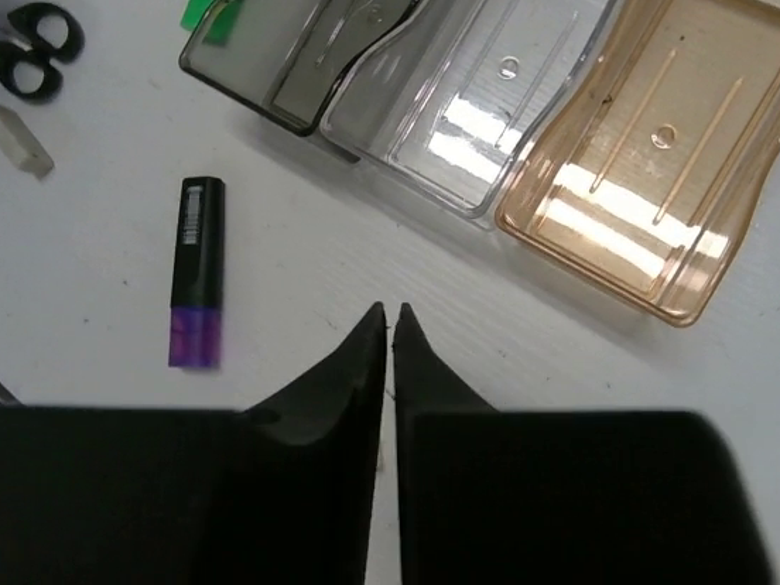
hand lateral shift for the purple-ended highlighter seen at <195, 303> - Left 11.2 centimeters.
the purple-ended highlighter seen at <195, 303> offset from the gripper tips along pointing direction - 8.4 centimeters.
